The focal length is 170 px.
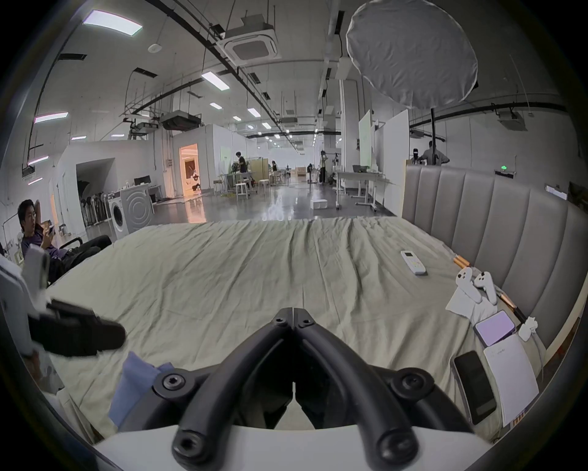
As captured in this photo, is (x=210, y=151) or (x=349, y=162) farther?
(x=210, y=151)

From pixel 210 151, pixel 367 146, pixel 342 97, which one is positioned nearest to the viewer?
pixel 367 146

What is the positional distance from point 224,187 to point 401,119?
608.9 cm

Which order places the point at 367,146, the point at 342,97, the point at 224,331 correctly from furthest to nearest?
the point at 342,97 → the point at 367,146 → the point at 224,331

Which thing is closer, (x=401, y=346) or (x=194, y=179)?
(x=401, y=346)

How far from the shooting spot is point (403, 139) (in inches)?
82.10

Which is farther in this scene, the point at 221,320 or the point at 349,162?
the point at 349,162

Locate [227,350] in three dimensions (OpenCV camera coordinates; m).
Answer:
(-0.126, 0.217, 0.266)

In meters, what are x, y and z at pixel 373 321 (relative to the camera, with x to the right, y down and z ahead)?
(0.171, 0.185, 0.321)

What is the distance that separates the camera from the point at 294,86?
5309 mm

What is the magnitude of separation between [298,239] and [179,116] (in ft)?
23.56

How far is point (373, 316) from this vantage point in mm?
334

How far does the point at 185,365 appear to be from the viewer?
0.711 feet

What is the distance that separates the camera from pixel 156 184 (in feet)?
18.53

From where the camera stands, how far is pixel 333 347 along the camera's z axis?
0.210 feet

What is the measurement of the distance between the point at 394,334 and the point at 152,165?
867.3 cm

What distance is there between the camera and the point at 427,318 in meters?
0.29

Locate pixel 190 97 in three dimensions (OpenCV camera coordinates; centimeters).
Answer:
(-410.2, -546.3, 464.2)

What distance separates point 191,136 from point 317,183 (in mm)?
5840

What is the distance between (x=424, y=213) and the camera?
748 mm

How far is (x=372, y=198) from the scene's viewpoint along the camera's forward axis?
392.9cm

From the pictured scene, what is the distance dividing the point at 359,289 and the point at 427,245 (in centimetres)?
46.3

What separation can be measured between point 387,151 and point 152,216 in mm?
4392
